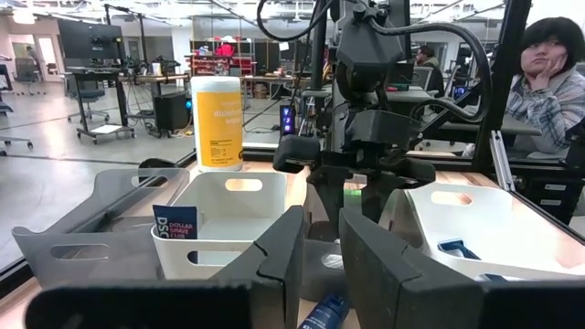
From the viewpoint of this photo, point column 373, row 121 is 28 centimeters away.
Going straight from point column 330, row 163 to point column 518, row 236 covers 32 centimeters.
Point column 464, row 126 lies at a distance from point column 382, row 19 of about 56 centimeters.
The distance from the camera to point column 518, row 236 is 43 centimeters.
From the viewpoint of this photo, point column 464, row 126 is 73 centimeters away.
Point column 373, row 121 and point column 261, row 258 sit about 24 centimeters from each other.
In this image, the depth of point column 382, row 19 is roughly 28 centimeters.
